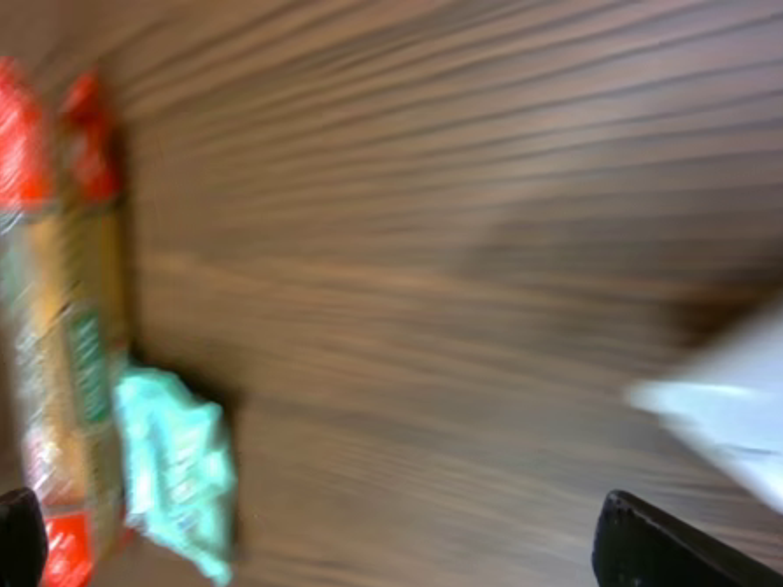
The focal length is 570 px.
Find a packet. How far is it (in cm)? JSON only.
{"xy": [44, 300], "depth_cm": 30.3}
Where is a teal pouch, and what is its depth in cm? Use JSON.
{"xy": [179, 475], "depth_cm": 31.8}
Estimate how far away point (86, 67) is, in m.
0.313
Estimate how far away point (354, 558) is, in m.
0.300
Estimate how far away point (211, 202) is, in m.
0.291
